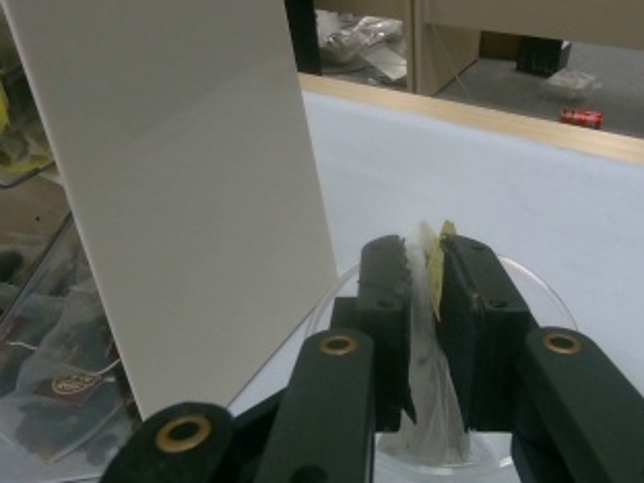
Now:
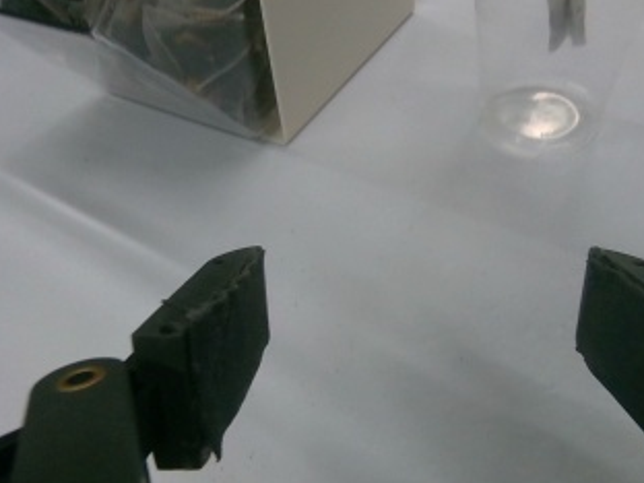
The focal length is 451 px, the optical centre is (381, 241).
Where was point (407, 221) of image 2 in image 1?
out of view
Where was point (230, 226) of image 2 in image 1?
out of view
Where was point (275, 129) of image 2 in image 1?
hidden
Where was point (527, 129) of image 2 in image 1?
out of view
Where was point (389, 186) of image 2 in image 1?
out of view
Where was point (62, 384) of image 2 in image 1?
on the gripper
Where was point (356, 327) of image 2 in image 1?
out of view
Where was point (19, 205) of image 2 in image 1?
out of view
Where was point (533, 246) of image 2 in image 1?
out of view
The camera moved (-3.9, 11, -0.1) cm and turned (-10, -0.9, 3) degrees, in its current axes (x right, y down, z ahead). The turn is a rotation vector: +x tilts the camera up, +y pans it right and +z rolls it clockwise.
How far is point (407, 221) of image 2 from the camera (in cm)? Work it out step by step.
Match in image 1: out of view, so can't triangulate
Depth ≈ 16.9 cm
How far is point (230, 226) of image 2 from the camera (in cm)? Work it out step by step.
Match in image 1: out of view, so can't triangulate
Depth ≈ 17.8 cm
